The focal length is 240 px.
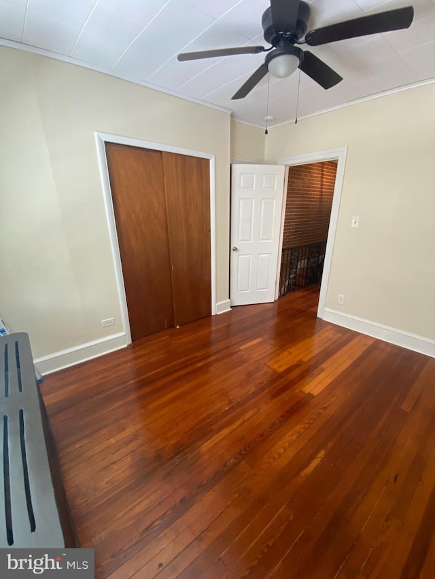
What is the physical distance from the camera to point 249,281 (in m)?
3.66

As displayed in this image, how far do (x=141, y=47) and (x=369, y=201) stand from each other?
255 cm

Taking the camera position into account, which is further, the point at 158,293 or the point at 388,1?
the point at 158,293

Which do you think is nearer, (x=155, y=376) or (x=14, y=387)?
(x=14, y=387)

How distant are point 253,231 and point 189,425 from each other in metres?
2.62

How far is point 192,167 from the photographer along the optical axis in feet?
9.04

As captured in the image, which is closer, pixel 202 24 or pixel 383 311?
pixel 202 24

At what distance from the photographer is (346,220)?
286 centimetres

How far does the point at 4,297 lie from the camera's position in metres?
1.92

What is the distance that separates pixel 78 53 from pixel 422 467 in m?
3.67

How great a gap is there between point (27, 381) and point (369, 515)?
1805mm

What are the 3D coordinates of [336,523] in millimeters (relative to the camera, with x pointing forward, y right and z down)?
(1181, 592, 1160)

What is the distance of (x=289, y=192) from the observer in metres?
3.78

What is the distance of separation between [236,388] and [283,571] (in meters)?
1.07

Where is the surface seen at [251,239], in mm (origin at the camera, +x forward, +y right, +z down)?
(3480, 502, -725)

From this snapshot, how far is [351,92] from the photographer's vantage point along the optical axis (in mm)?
2381

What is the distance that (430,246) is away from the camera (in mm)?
2344

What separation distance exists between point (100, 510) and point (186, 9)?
9.27 ft

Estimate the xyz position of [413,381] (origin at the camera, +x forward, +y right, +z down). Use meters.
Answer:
(2.12, 1.74, 0.82)

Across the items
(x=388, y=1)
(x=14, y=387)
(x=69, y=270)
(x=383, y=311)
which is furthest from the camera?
(x=383, y=311)

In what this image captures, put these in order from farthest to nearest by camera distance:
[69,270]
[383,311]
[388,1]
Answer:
[383,311] → [69,270] → [388,1]

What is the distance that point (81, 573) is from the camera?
28.4 inches

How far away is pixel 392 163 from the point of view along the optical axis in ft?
8.00
